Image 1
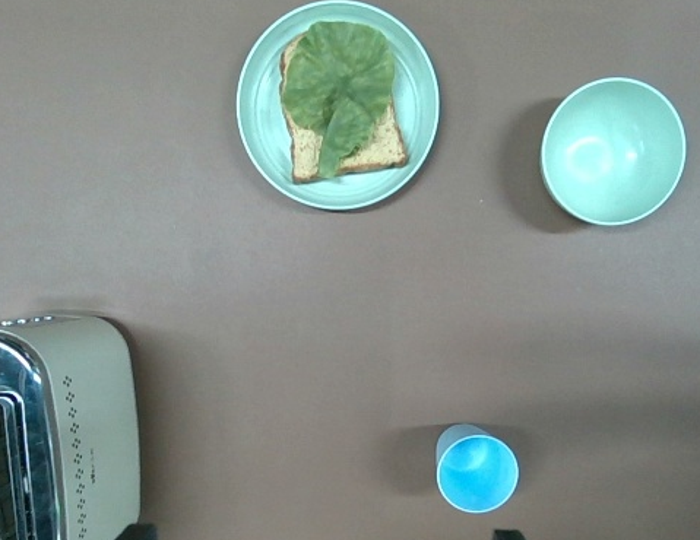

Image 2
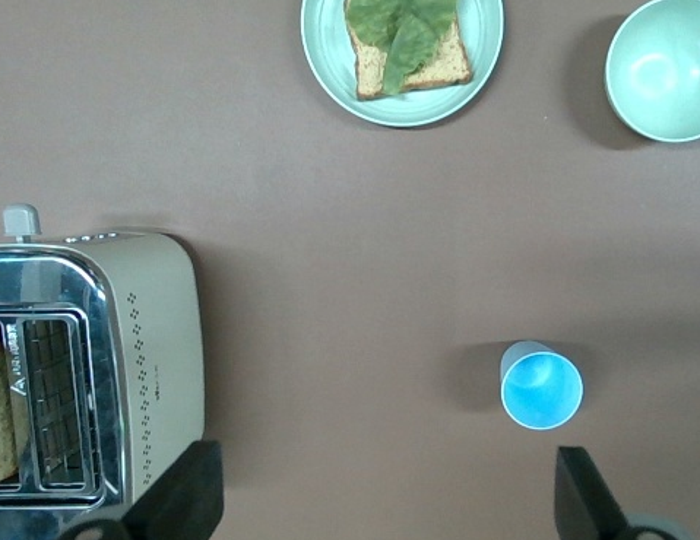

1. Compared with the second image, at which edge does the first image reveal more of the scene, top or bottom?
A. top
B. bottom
A.
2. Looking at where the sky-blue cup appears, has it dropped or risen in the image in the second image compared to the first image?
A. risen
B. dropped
A.
